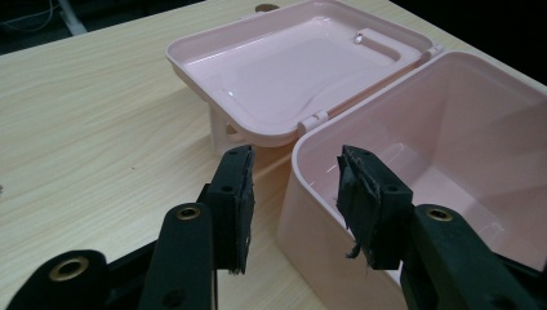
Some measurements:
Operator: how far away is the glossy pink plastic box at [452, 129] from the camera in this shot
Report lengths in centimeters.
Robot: 29.0 cm
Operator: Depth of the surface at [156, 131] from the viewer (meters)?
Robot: 0.321 m
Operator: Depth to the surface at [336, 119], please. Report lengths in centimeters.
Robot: 18.0 cm
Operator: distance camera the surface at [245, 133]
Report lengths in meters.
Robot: 0.185 m
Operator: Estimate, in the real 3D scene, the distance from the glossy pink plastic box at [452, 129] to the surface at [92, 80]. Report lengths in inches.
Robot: 17.0 in
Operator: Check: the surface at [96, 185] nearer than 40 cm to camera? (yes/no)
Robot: yes
